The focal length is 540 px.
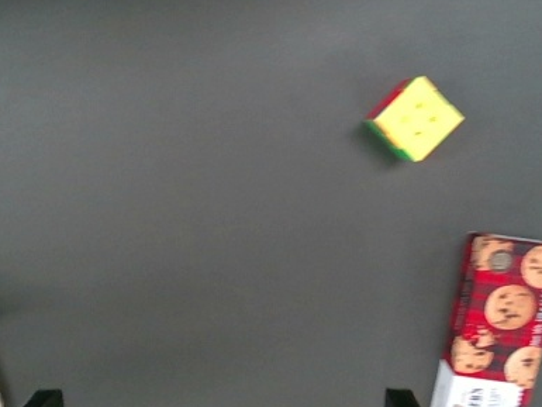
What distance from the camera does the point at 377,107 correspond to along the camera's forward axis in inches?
21.43

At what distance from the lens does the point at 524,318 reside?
1.812ft

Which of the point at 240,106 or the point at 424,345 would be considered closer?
the point at 240,106

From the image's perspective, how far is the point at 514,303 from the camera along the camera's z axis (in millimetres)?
549

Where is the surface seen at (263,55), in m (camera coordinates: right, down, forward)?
(-0.007, -0.145, 0.536)

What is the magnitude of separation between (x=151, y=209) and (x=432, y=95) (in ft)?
0.96

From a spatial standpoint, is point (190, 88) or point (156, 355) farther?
point (156, 355)

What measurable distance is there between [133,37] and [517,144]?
0.40 metres

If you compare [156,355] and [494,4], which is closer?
[494,4]

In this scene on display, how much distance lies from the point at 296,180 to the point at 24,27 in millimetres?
306

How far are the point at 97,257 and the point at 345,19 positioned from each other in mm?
347

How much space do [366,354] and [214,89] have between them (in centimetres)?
32.5

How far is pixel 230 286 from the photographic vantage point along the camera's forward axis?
57.2 cm

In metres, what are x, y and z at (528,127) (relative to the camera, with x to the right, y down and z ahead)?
(0.261, -0.077, 0.560)

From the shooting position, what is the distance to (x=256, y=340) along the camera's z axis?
0.58 metres

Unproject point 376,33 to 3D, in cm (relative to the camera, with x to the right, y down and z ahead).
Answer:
(10.3, -16.7, 53.7)

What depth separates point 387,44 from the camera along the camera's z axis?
53.9cm

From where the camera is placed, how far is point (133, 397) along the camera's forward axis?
58.8cm

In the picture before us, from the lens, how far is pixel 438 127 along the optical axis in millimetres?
499

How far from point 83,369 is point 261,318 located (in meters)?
0.20

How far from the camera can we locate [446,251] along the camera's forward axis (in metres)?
0.58
